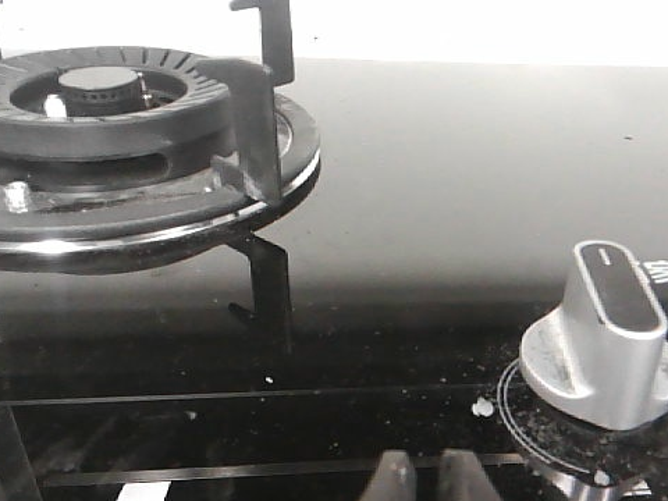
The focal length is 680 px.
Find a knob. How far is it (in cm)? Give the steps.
Position in the image: (600, 361)
Opposite edges: (572, 415), (647, 285)
Span in pixels = sqrt((647 - 572)**2 + (415 - 285)**2) = 150 px
Actual span ~ 3.7 cm
Depth = focal length * actual span / span in pixels = 680 * 3.7 / 150 = 16.8 cm
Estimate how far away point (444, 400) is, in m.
0.193
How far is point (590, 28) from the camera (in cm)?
57.2
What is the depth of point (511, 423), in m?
0.186
